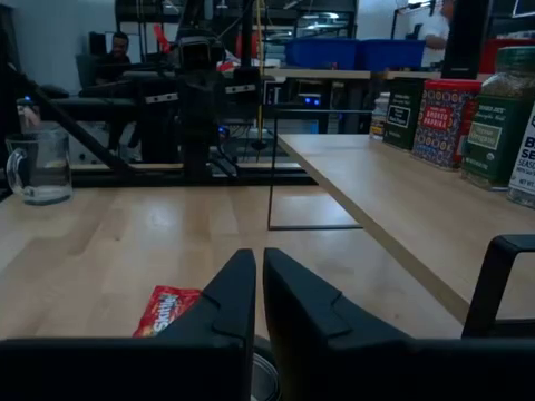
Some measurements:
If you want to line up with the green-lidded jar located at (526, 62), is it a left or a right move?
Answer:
Right
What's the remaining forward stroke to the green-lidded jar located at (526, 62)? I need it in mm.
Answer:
About 184 mm
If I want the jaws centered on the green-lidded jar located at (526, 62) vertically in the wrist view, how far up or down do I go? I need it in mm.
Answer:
Up by 59 mm
